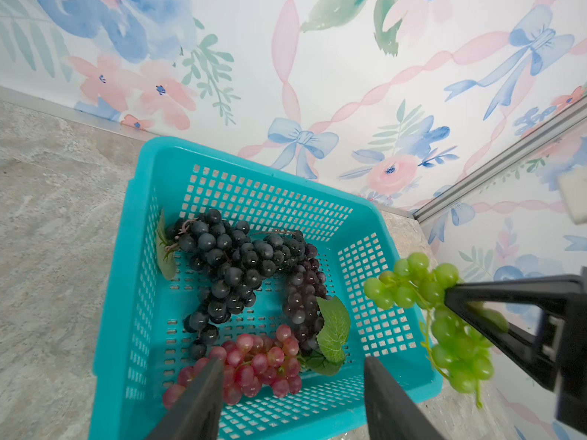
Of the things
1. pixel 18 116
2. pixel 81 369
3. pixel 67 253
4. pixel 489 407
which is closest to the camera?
pixel 81 369

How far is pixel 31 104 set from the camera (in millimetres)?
314

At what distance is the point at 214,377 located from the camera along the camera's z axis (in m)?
0.082

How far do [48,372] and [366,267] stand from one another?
37.7 cm

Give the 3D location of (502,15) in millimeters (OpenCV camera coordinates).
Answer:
(302, -277, 364)

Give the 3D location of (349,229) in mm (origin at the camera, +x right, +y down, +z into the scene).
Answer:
(95, 16, 426)

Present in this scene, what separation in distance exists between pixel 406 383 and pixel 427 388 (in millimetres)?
22

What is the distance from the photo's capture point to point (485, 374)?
17.2 cm

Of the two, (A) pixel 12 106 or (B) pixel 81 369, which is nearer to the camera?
(B) pixel 81 369

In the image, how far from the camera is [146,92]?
1.151 ft

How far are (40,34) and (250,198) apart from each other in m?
0.283

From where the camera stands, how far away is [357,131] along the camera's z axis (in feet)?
1.580

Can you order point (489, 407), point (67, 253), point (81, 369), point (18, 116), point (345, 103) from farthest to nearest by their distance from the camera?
1. point (489, 407)
2. point (345, 103)
3. point (18, 116)
4. point (67, 253)
5. point (81, 369)

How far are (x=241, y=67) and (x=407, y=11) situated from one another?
23.3cm

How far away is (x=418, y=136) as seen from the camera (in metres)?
0.523

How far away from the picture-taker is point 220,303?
251mm

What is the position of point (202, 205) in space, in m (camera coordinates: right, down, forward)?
(-0.113, -0.017, 0.311)

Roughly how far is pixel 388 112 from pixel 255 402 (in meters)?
0.464

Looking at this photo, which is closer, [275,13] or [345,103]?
[275,13]

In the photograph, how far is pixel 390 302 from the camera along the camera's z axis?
0.234 m

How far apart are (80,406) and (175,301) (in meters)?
0.104

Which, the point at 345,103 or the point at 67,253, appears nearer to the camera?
the point at 67,253

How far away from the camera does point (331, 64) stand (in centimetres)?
37.2
